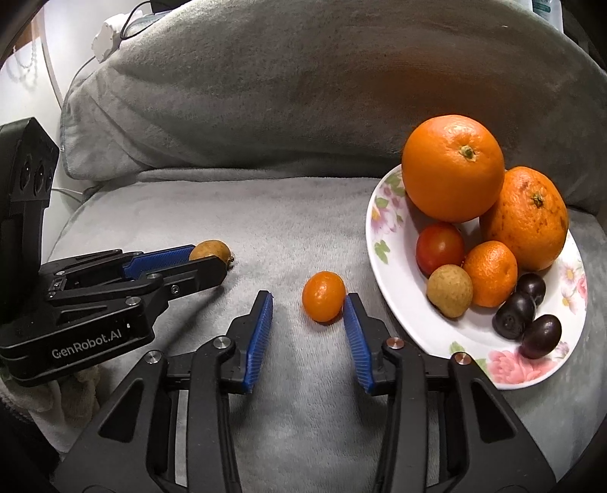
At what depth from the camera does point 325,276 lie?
0.124 m

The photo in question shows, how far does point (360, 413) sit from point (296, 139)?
197mm

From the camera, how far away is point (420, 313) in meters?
0.097

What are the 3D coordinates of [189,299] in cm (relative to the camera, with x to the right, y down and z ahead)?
(-8.0, 4.2, 14.4)

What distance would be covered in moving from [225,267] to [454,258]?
136mm

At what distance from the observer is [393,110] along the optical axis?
5.69 inches

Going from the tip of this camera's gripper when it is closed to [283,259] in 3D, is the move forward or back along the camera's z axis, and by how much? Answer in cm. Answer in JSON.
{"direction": "forward", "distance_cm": 2.7}

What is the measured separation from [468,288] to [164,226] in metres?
0.245

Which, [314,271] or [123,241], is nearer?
[314,271]

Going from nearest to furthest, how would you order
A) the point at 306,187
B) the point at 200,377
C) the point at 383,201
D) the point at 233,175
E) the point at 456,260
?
the point at 200,377, the point at 456,260, the point at 383,201, the point at 306,187, the point at 233,175

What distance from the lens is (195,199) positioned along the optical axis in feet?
0.713

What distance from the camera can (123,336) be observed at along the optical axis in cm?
6.1

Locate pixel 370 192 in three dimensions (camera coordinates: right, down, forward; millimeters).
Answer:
(54, -38, 184)

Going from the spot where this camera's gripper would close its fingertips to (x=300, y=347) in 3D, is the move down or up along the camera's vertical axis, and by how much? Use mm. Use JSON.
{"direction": "down", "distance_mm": 22}

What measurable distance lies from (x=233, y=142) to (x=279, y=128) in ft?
0.172

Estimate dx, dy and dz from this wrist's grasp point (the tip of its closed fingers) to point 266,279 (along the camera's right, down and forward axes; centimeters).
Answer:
(-2.6, -1.1, 1.8)

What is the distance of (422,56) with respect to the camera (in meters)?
0.106

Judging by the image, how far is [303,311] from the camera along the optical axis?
13.1 cm

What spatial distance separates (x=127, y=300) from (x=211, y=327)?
0.068 meters

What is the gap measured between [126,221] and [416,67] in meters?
0.321

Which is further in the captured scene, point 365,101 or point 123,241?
point 123,241

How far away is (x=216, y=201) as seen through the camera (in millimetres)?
208

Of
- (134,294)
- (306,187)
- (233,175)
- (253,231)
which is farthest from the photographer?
(233,175)

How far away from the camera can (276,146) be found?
198 mm

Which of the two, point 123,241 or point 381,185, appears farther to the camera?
point 123,241

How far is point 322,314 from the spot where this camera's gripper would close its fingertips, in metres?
0.015

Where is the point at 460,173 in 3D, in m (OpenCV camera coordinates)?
(0.071, -0.030, 0.087)
